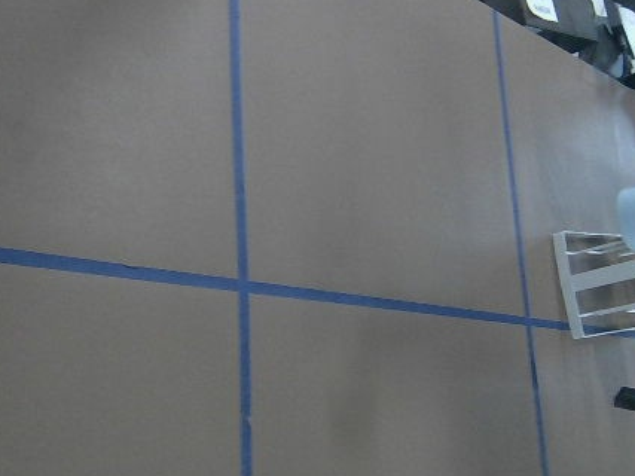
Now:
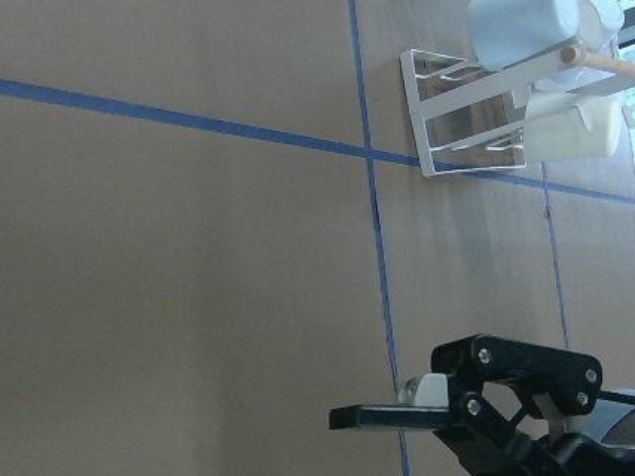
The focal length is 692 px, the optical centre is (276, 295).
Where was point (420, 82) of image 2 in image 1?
[570, 258]
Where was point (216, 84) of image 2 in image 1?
[414, 273]
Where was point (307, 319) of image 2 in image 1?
[480, 467]
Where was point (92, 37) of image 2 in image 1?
[333, 247]
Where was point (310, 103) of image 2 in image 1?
[482, 282]
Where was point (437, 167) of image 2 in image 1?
[586, 330]
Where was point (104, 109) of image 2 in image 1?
[340, 301]
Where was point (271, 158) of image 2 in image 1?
[453, 330]
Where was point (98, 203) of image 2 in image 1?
[335, 373]
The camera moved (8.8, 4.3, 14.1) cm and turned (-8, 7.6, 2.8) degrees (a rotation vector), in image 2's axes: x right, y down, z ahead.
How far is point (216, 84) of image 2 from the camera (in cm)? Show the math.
In image 1: (414, 273)
Lens distortion: small
With the camera's turn undone = (414, 273) rotated by (8, -7.6, -2.8) degrees = (318, 172)
Parallax in x = 318 − 216 = 102 px
Pixels from centre = 318 − 276 = 42 px
Depth = (focal length × move right − pixels from centre × move ahead) / parallax = (692 × 8.8 − 42 × 14.1) / 102 = (6089.6 − 592.2) / 102 = 5497.4 / 102 = 53.9 cm
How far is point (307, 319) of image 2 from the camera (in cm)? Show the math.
In image 1: (480, 467)
Lens distortion: small
With the camera's turn undone = (480, 467) rotated by (8, -7.6, -2.8) degrees = (385, 356)
Parallax in x = 385 − 307 = 78 px
Pixels from centre = 385 − 276 = 109 px
Depth = (focal length × move right − pixels from centre × move ahead) / parallax = (692 × 8.8 − 109 × 14.1) / 78 = (6089.6 − 1536.9) / 78 = 4552.7 / 78 = 58.4 cm
